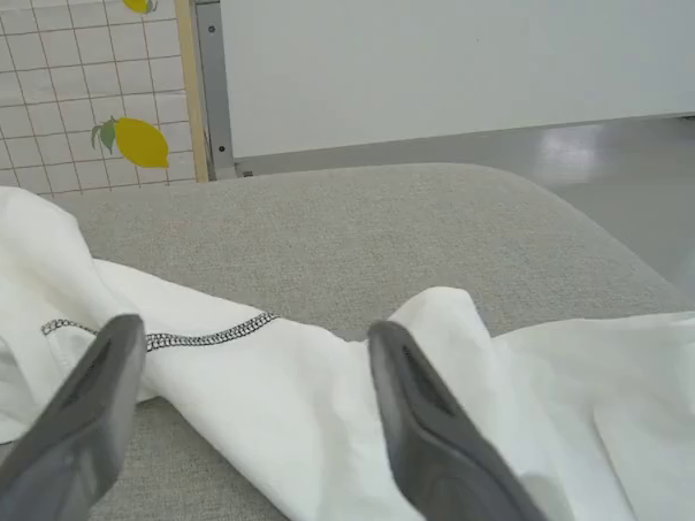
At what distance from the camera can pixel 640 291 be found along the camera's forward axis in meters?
0.368

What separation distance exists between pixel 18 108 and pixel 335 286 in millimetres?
732

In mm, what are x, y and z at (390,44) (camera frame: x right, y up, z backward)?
(75, 398, -1090)

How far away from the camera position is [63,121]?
829mm

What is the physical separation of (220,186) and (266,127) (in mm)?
705

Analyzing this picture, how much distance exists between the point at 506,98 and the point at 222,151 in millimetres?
581

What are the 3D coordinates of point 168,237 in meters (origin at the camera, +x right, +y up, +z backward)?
(-0.117, 0.015, -0.361)

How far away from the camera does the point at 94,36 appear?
777 mm

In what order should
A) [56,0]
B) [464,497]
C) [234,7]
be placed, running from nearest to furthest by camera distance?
[464,497]
[56,0]
[234,7]

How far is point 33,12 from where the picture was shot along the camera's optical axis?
0.735m

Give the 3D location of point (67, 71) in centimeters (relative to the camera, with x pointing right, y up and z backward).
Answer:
(-41.5, 28.5, -79.2)

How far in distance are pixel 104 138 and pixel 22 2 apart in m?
0.223

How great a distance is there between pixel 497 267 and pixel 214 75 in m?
0.793

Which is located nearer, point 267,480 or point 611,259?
point 267,480

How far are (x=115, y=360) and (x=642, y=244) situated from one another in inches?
44.87

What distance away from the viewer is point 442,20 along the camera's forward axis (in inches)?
43.07

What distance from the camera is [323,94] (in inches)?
43.69

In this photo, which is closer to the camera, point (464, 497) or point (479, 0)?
point (464, 497)

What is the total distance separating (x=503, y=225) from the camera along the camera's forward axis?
16.28 inches

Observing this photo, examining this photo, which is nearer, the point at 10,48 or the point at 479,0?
the point at 10,48

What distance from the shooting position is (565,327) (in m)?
0.282

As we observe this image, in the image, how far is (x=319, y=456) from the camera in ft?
0.698

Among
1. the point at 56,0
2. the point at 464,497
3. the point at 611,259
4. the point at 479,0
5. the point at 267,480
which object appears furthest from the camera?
the point at 479,0
